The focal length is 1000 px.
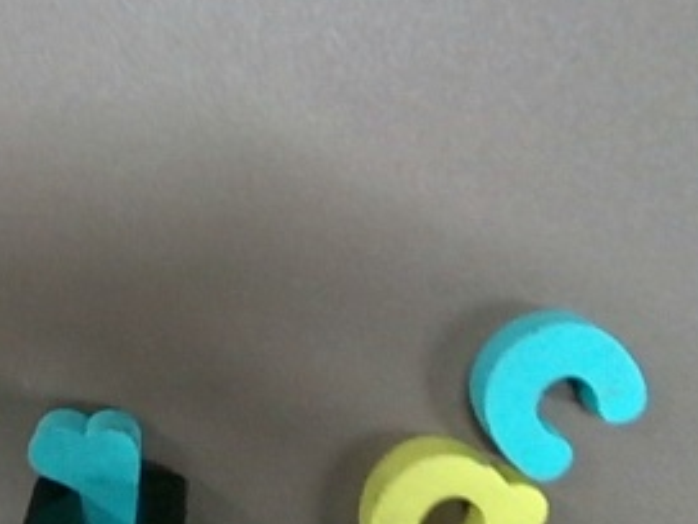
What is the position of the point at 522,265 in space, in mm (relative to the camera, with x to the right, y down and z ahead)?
(26, 0, 162)

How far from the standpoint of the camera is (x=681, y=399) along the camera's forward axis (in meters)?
0.172

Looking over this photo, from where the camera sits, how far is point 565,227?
6.39 inches

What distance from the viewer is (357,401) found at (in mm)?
161

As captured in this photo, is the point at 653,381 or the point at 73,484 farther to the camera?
the point at 653,381

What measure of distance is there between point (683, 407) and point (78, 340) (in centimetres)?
9.7

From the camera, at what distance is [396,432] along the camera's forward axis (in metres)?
0.164

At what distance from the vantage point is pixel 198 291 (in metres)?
0.152

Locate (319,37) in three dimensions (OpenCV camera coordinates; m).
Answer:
(-0.004, -0.034, 0.148)

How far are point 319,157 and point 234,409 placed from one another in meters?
0.041

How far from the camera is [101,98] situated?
143mm

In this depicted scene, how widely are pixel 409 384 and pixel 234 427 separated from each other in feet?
0.092

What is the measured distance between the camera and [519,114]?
0.515 ft

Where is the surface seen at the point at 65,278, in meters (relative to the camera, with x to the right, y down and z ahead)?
(-0.043, 0.003, 0.147)

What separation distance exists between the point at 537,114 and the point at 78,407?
0.084m

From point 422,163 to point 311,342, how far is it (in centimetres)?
3.2

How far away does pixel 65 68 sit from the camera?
0.141 m

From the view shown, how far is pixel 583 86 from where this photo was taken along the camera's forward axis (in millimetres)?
158

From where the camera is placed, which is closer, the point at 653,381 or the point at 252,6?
the point at 252,6
